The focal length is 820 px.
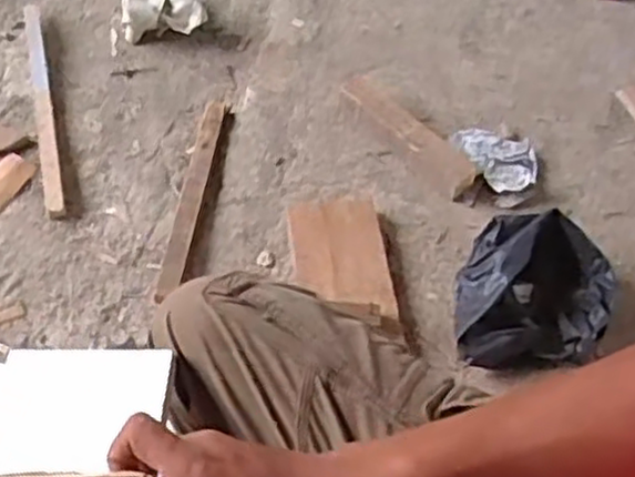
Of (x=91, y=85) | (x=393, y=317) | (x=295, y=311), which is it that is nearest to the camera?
(x=295, y=311)

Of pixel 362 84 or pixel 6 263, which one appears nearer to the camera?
pixel 6 263

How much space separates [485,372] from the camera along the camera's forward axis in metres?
1.01

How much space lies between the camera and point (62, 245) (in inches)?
43.02

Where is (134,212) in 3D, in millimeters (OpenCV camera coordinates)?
(-255, -36, 1127)

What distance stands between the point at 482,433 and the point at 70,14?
1134 millimetres

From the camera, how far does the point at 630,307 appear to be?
3.471 ft

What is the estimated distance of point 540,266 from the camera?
1.06 m

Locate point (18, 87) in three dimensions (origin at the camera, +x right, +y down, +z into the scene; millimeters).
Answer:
(-466, -235, 1238)

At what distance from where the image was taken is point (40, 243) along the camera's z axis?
109.2 cm

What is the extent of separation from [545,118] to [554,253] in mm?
296

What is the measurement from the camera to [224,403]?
0.61 metres

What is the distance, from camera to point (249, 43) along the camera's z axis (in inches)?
52.45

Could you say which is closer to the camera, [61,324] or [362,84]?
[61,324]

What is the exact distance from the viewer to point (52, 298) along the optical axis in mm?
1040

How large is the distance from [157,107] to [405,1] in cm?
46.9

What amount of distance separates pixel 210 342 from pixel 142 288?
1.542ft

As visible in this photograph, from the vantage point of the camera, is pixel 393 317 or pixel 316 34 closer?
pixel 393 317

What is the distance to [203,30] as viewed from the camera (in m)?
1.33

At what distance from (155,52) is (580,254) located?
72.2 centimetres

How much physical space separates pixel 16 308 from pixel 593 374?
2.539 feet

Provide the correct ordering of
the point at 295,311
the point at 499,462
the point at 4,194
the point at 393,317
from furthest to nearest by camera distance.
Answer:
the point at 4,194
the point at 393,317
the point at 295,311
the point at 499,462

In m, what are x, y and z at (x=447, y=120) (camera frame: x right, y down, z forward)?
(0.195, -0.179, 1.244)
